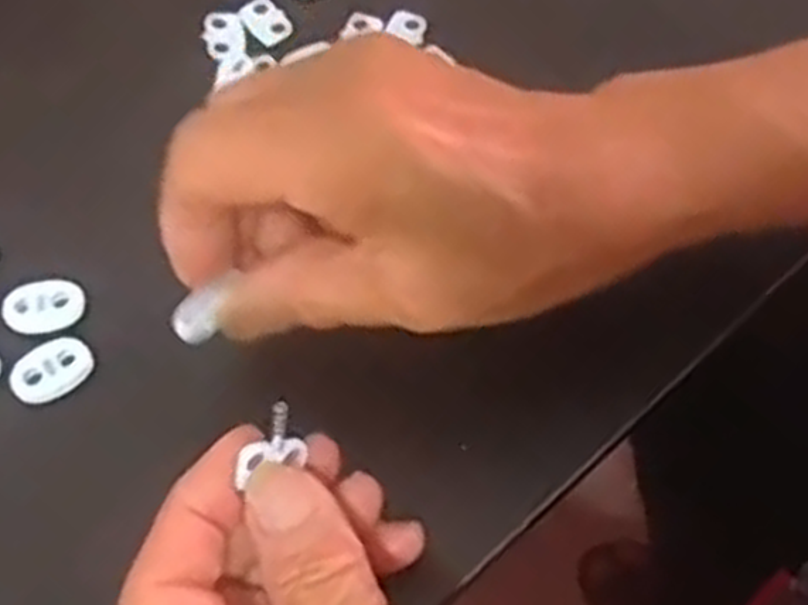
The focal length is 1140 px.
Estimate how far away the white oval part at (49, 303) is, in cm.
33.4
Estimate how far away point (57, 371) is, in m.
0.33
